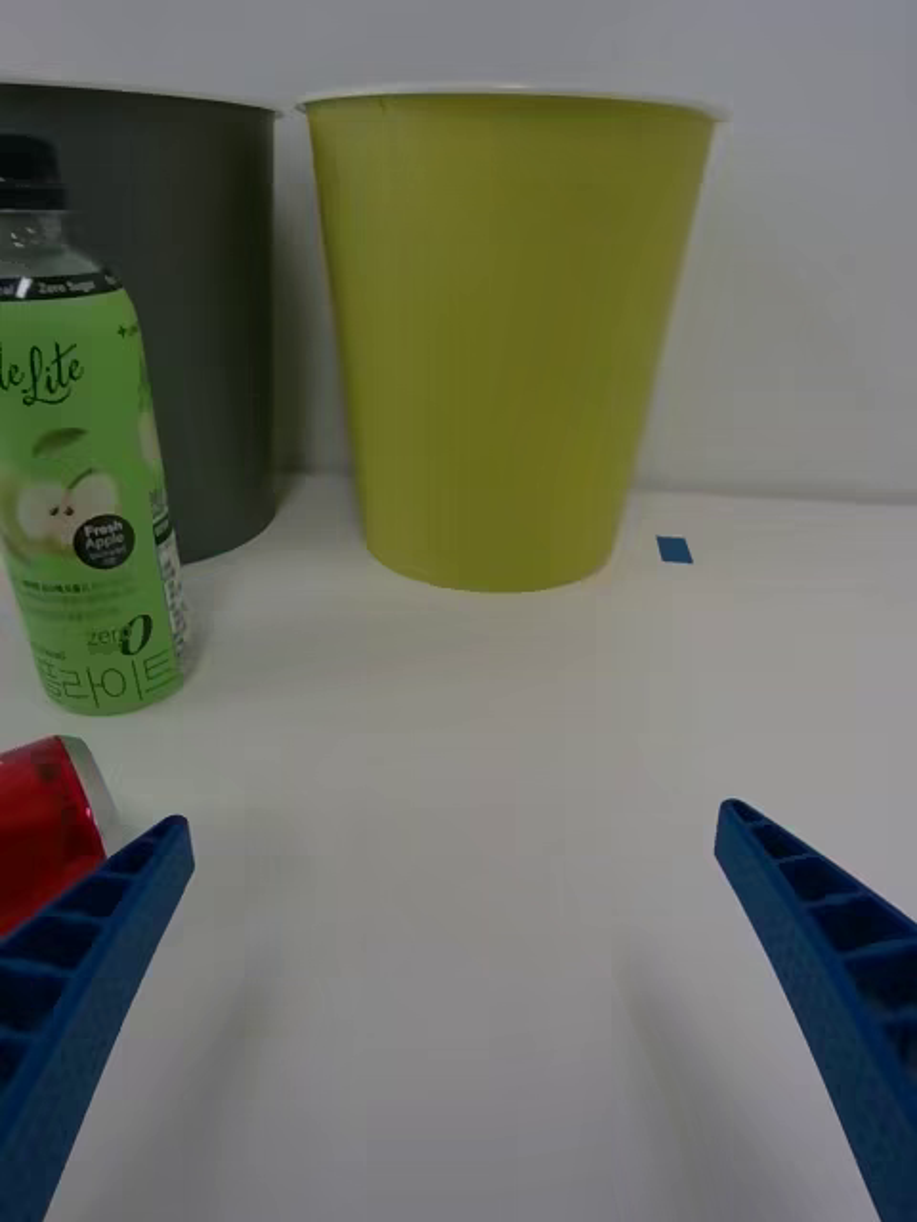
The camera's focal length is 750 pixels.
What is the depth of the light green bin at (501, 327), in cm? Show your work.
Physical span ≈ 22.7 cm
Opposite edges: (510, 90), (510, 592)
Span in pixels = 592 - 90 = 502 px
Distance = focal length · physical span / span in pixels = 750 · 22.7 / 502 = 33.9 cm
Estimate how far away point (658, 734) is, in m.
0.309
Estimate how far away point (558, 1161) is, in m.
0.172
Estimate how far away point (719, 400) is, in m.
0.525
